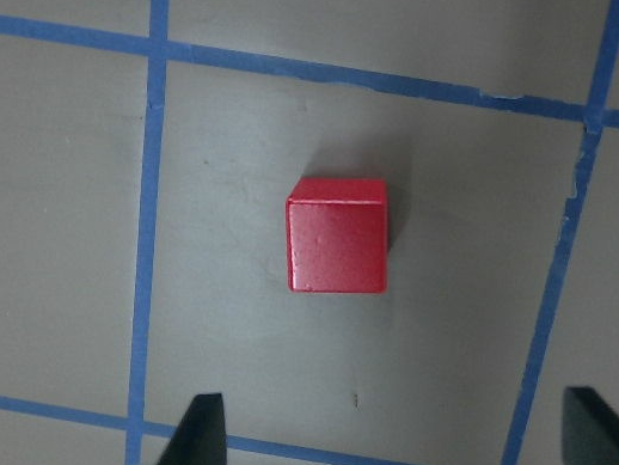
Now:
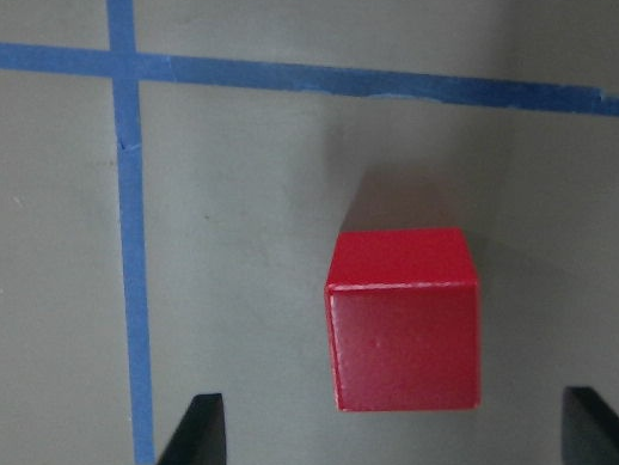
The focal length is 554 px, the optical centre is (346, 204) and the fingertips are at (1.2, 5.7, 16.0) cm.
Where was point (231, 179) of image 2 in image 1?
[225, 136]
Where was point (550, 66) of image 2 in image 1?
[447, 71]
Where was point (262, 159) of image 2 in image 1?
[249, 122]
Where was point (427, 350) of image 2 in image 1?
[352, 248]
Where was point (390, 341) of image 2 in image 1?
[328, 240]
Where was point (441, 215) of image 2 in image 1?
[372, 170]
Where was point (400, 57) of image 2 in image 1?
[348, 58]
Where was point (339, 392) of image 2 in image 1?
[292, 276]
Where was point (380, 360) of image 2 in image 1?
[320, 253]
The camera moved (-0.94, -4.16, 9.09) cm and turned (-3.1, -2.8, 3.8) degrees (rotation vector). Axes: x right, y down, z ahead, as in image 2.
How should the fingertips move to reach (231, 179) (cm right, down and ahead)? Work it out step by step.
Match in image 1: (225, 136)
Lens distortion: small
With the camera's turn undone = (225, 136) rotated by (3.1, 2.8, -3.8) degrees = (247, 113)
Disparity in y = 113 - 179 = -66 px
Pixels from centre = 113 - 204 = -91 px
Depth = (focal length · move down - pixels from centre · move ahead) / disparity = (554 · (-4.16) - (-91) · 9.09) / (-66) = (-2304.64 - (-827.19)) / (-66) = -1477.45 / (-66) = 22.4 cm
Right of the camera = (x - centre x) · depth / focal length = (231 - 346) · 22.4 / 554 = -4.6 cm
Down from the camera = (y - centre y) · depth / focal length = (179 - 204) · 22.4 / 554 = -1.0 cm
Offset = (right, down, depth) - fingertips = (-4.6, -1.0, 22.4) - (1.2, 5.7, 16.0) = (-5.8, -6.7, 6.4) cm
Between the fingers? no
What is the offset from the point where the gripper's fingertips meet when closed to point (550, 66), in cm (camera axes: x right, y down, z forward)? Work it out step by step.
Match in image 1: (447, 71)
Lens distortion: small
With the camera's turn undone = (447, 71) rotated by (3.1, 2.8, -3.8) degrees = (467, 30)
Disparity in x = 467 - 550 = -83 px
Pixels from centre = 467 - 346 = 121 px
Depth = (focal length · move right - pixels from centre · move ahead) / disparity = (554 · (-0.94) - 121 · 9.09) / (-83) = (-520.76 - 1099.89) / (-83) = -1620.65 / (-83) = 19.5 cm
Right of the camera = (x - centre x) · depth / focal length = (550 - 346) · 19.5 / 554 = 7.2 cm
Down from the camera = (y - centre y) · depth / focal length = (66 - 204) · 19.5 / 554 = -4.9 cm
Offset = (right, down, depth) - fingertips = (7.2, -4.9, 19.5) - (1.2, 5.7, 16.0) = (6.0, -10.6, 3.5) cm
Between the fingers? no
